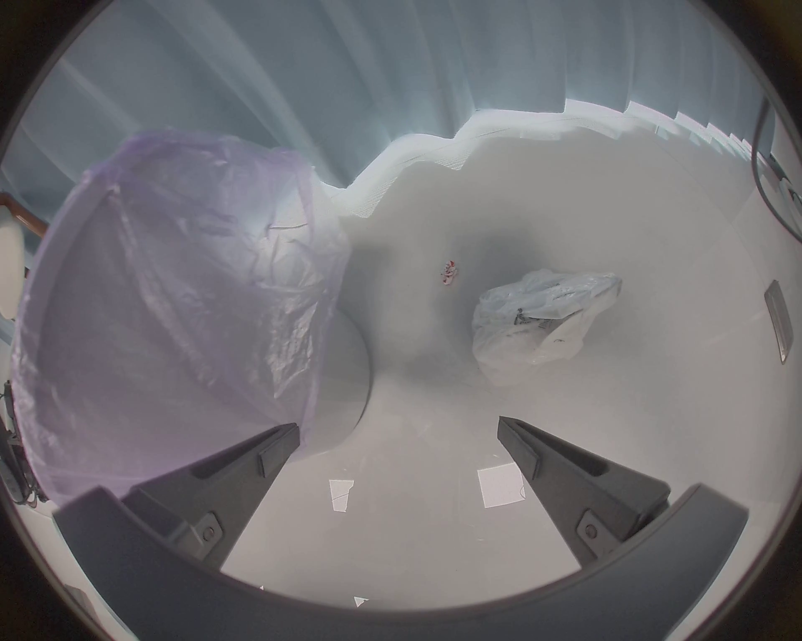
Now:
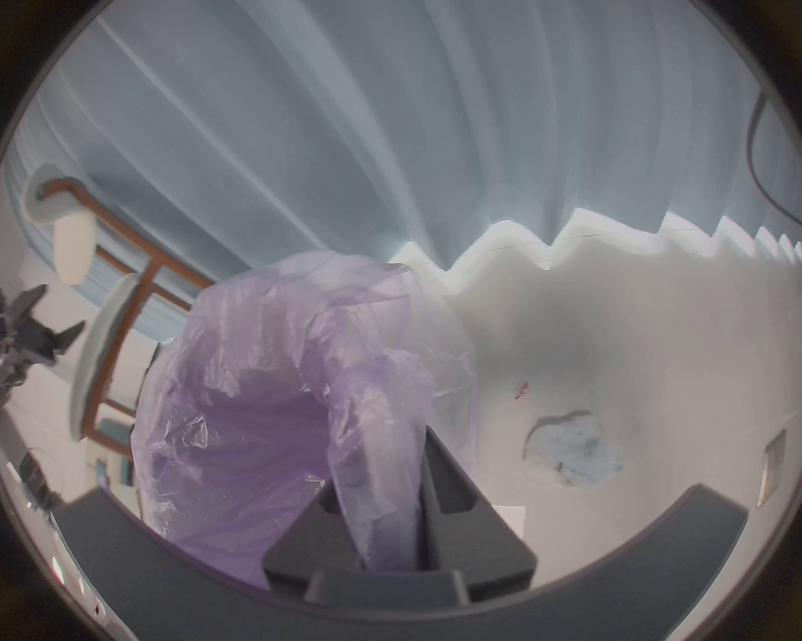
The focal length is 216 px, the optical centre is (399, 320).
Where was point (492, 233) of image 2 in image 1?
[394, 149]
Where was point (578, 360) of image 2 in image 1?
[509, 228]
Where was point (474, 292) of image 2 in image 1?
[382, 204]
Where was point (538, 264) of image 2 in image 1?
[449, 166]
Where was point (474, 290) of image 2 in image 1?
[382, 202]
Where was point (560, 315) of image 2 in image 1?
[477, 196]
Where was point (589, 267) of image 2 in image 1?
[501, 156]
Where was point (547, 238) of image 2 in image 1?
[448, 134]
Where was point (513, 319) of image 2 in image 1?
[427, 213]
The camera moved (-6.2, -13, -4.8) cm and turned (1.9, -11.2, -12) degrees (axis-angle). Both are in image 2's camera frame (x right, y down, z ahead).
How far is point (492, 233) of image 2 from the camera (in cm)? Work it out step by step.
In image 1: (394, 149)
Lens distortion: too large to triangulate
Estimated depth ≈ 40.8 cm
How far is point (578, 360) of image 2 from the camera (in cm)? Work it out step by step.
In image 1: (509, 228)
Lens distortion: too large to triangulate
Estimated depth ≈ 25.7 cm
